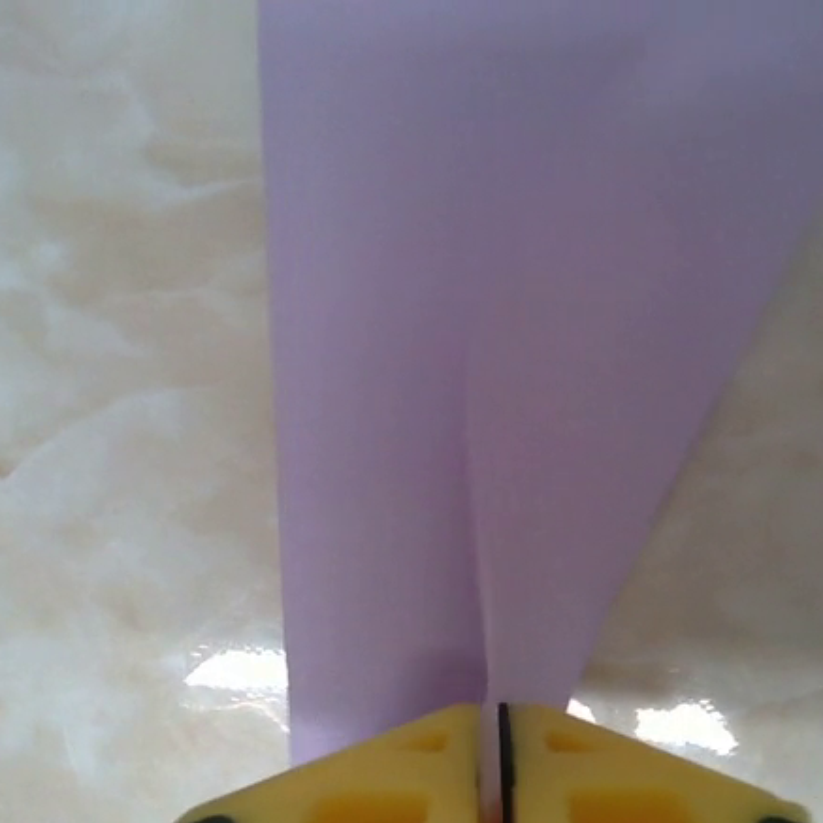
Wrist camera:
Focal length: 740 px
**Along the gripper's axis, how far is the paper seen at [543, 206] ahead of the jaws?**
3.4 cm

